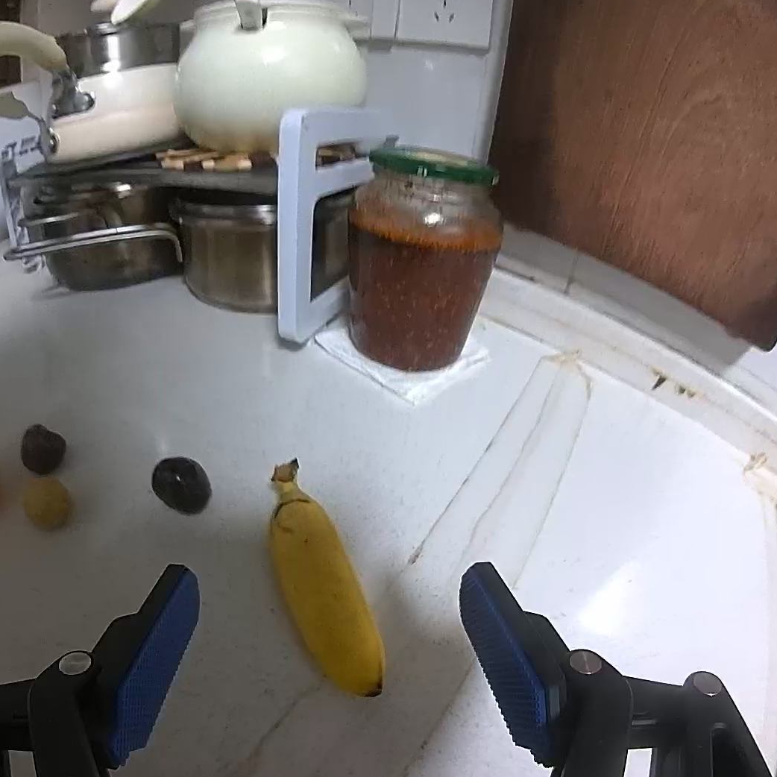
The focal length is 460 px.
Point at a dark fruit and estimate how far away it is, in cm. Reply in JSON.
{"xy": [178, 477], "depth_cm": 20.8}
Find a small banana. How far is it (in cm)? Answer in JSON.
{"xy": [319, 582], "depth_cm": 17.2}
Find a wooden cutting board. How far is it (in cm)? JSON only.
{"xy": [601, 148], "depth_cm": 23.6}
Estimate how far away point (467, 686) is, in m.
0.164
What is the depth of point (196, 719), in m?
0.149
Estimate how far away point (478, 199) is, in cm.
23.8
